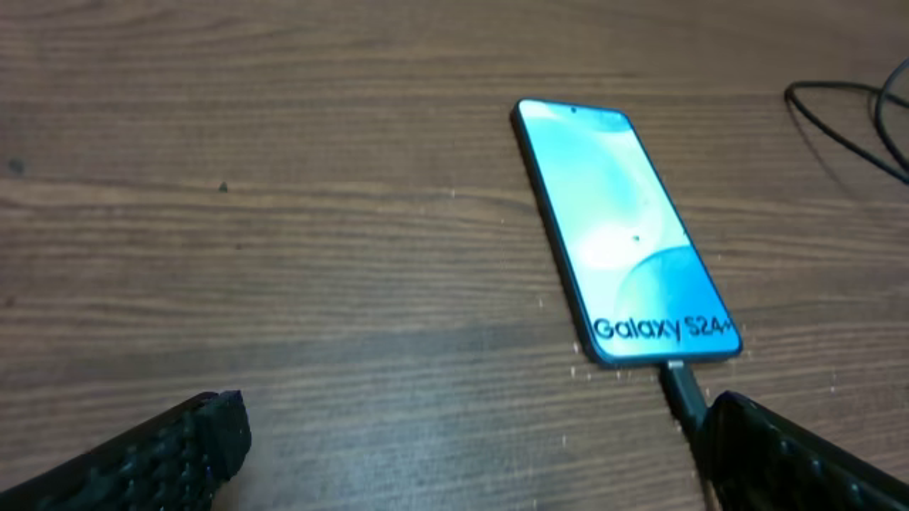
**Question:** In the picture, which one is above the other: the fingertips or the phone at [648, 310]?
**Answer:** the phone at [648, 310]

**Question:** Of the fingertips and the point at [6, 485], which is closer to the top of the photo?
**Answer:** the fingertips

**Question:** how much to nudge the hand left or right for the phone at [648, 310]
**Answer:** 3 in to the right

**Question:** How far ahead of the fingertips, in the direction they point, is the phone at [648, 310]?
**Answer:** 4 in

